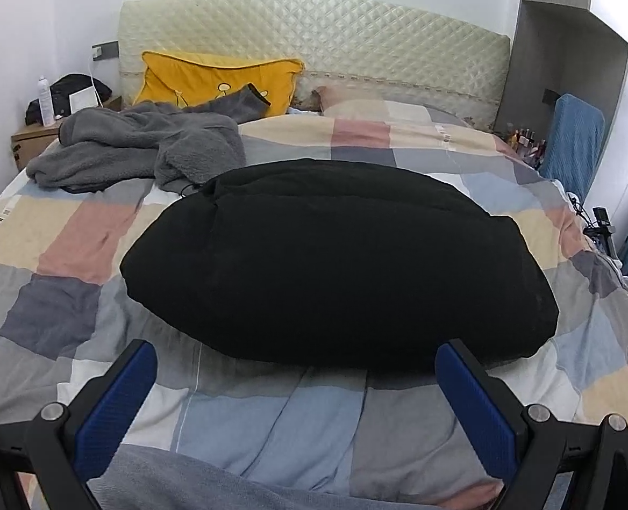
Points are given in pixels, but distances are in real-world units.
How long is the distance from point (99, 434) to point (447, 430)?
0.363 metres

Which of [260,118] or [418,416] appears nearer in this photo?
[418,416]

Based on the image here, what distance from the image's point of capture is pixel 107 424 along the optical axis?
69 mm

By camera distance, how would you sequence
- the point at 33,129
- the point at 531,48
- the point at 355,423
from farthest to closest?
1. the point at 531,48
2. the point at 33,129
3. the point at 355,423

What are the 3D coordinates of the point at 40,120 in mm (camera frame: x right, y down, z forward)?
(-1181, -580, 976)

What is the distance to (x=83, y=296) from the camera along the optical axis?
409 mm

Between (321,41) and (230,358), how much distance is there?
124.1 cm

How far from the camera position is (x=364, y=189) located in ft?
1.258

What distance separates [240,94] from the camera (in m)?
1.010

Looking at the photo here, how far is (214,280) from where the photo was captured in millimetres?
293

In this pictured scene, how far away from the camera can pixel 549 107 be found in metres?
1.303

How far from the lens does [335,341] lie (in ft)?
1.022

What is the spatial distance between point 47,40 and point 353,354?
1.856 m

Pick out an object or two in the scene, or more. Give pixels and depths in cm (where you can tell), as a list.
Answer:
- black garment [336,262]: 31.2 cm
- nightstand [32,141]: 93.3 cm
- yellow pillow [219,77]: 106.9 cm
- blue chair [573,134]
- quilted headboard [314,32]: 110.5 cm
- checkered bedspread [47,300]: 39.1 cm

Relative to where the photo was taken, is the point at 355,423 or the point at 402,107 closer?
the point at 355,423

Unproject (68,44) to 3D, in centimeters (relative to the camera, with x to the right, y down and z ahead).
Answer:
(-119.7, -103.9, 103.4)

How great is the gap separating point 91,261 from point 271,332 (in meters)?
0.380

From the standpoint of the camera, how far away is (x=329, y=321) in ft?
0.993
